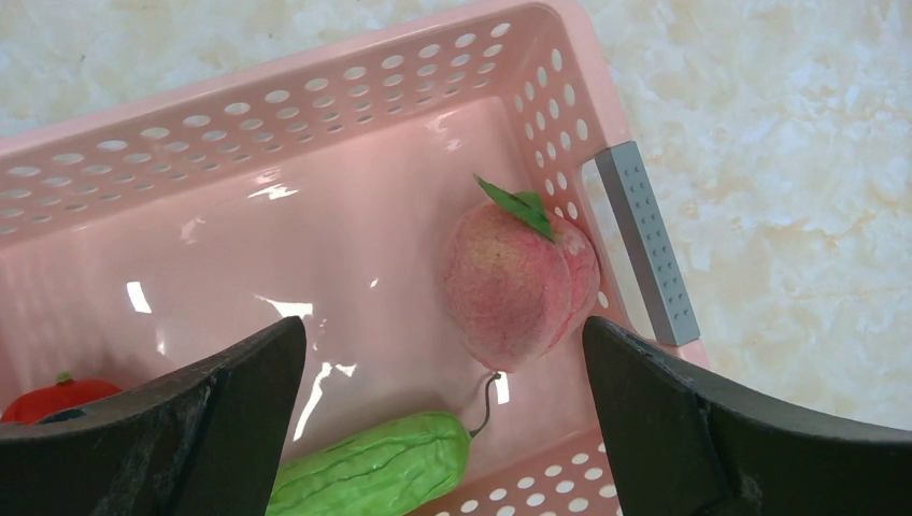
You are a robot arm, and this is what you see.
For the pink fuzzy peach to end up at the pink basket at column 252, row 199, does it shift right or left?
left
Down or up in the picture: which way must the pink fuzzy peach go to end up at the pink basket at column 252, row 199?
up
